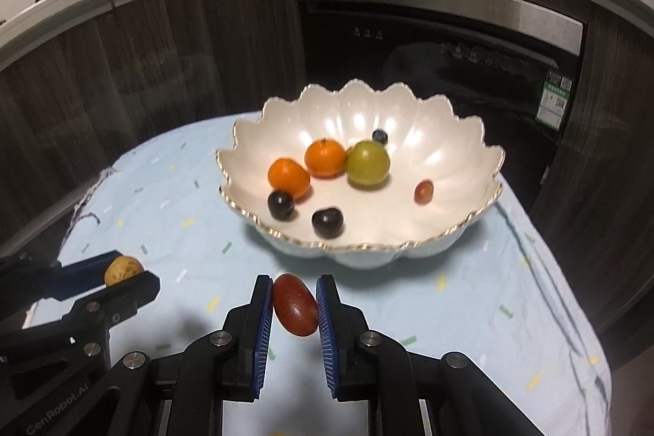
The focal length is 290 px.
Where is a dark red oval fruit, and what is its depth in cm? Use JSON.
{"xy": [295, 305], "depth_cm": 11.1}
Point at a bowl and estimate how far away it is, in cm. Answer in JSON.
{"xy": [383, 253], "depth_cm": 17.1}
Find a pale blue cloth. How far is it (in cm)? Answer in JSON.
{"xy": [177, 220], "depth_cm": 30.9}
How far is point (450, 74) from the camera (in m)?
0.393
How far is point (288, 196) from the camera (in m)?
0.266
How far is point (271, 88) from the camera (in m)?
0.687
